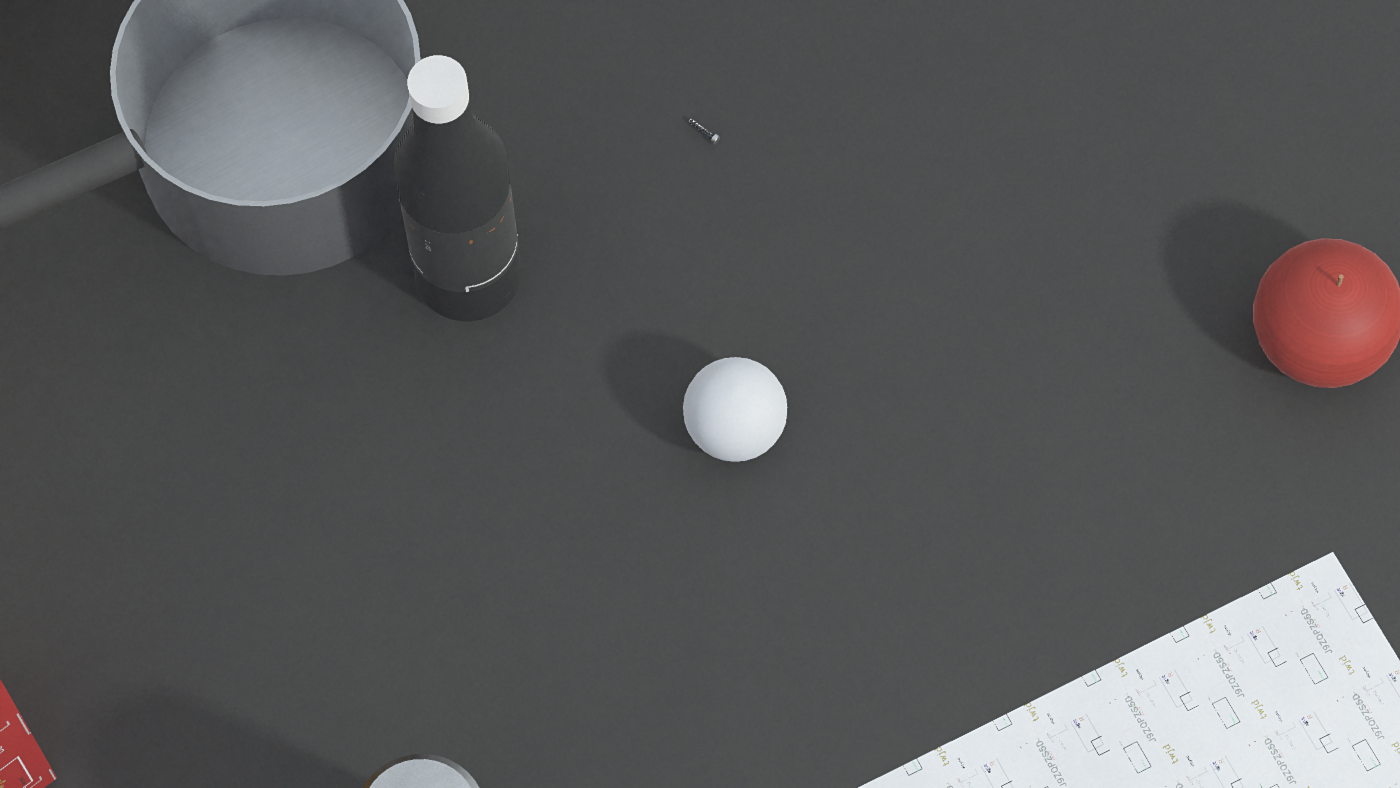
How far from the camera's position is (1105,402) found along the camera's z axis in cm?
207.3

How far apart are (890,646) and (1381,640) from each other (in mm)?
264

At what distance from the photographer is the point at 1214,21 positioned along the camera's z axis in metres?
2.165

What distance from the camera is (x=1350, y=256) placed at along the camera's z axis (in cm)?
202.7

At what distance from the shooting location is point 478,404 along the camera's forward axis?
6.814ft

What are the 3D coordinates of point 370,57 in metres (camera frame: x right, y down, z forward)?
(-0.189, -0.193, 2.157)

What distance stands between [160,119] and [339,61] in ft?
0.352

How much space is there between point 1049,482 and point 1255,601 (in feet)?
0.423

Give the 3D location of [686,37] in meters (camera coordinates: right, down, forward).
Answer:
(-0.008, -0.206, 2.165)

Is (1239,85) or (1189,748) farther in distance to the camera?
(1239,85)

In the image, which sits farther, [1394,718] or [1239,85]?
[1239,85]

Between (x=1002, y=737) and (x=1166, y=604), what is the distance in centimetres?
11.8

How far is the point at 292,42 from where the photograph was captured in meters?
2.162

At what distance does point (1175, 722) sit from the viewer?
2.001m

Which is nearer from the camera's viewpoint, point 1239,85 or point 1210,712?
point 1210,712

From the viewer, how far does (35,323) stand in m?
2.099

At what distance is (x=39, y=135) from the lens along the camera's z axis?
214.5 centimetres

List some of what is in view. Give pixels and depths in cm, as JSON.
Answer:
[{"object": "ball", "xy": [735, 409], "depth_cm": 201.5}]
